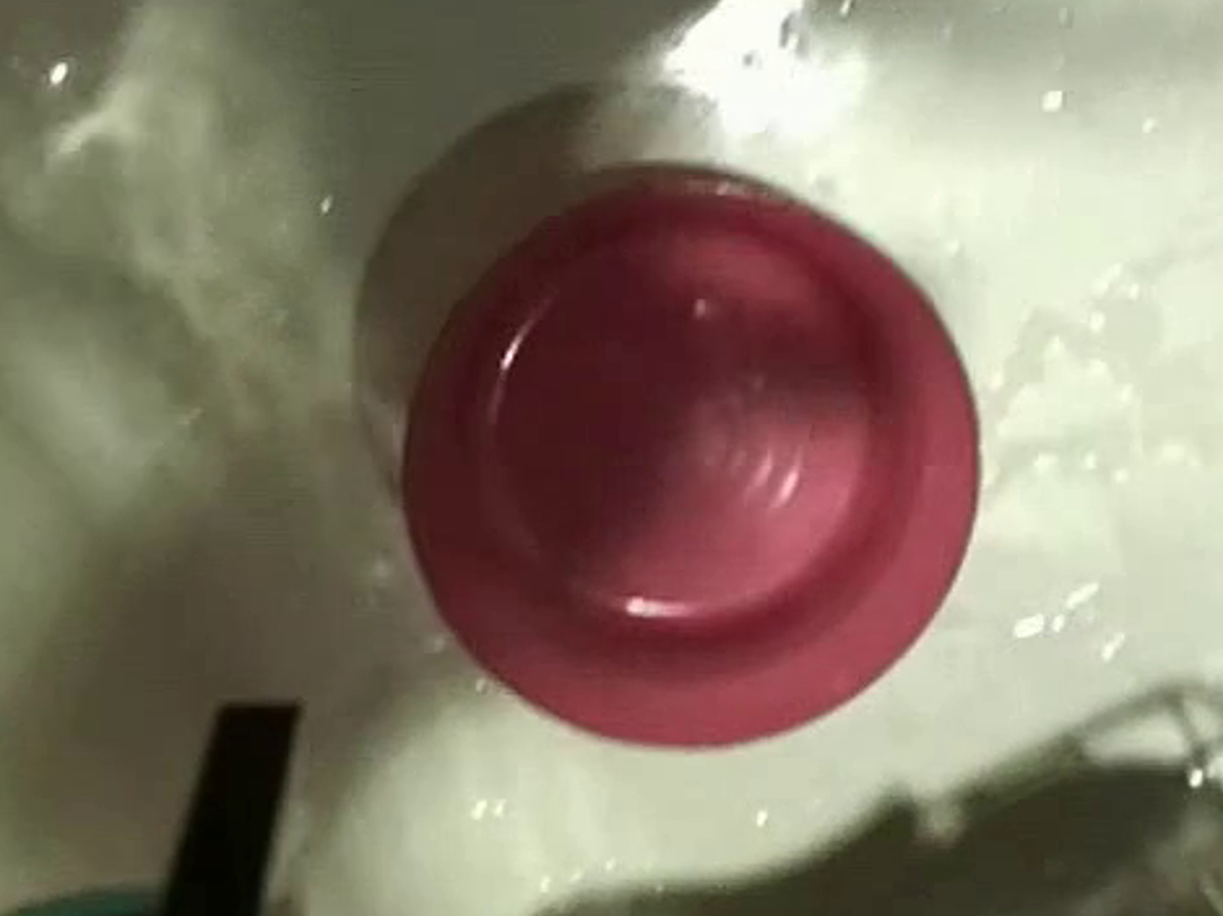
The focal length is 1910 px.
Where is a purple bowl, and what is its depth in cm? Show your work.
Position in the image: (690, 451)
Opposite edges: (447, 321), (935, 614)
Size in pixels = √((935 − 447)² + (614 − 321)²) = 569 px
Actual size ≈ 12.3 cm
Depth = focal length × actual size / size in pixels = 1910 × 12.3 / 569 = 41.3 cm
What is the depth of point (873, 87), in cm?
42.0
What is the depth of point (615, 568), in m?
0.426
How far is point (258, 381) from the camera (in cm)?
44.3
